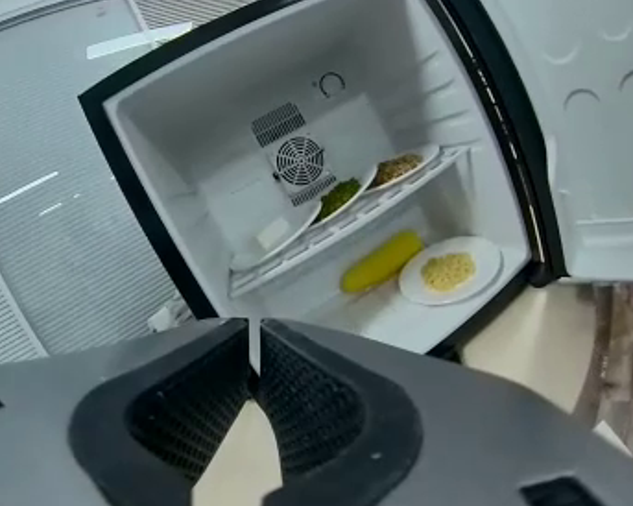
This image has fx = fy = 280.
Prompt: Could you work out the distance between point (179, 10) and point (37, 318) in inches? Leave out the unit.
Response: 71.0

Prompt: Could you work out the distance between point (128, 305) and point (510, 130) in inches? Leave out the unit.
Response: 51.5

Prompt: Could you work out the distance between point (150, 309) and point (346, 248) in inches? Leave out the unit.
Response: 38.6

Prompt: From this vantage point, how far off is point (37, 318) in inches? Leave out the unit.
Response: 31.6

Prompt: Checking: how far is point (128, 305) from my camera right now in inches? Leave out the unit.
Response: 40.3

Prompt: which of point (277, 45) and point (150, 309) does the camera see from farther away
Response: point (150, 309)

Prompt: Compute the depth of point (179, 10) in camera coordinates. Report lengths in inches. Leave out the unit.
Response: 43.0

